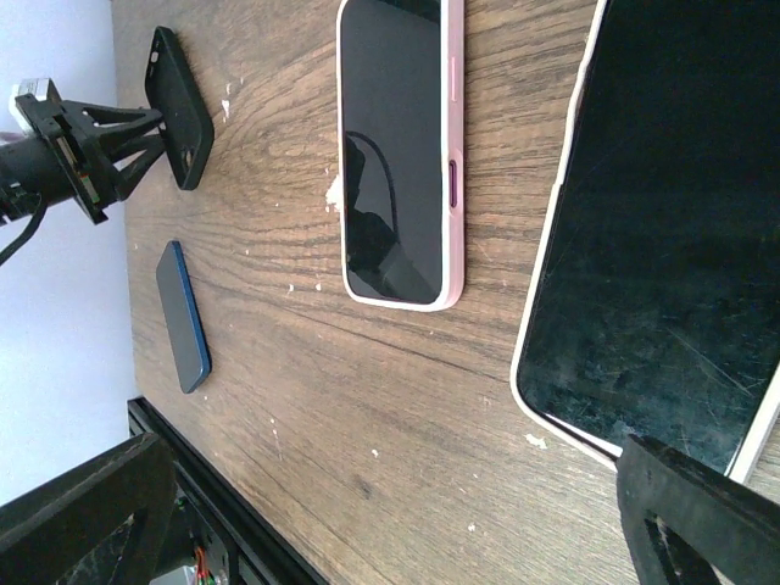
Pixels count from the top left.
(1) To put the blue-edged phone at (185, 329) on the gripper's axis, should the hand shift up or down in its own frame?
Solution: Down.
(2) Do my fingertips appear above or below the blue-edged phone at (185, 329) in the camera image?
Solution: Below.
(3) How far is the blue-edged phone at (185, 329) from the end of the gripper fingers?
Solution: 41.9cm.
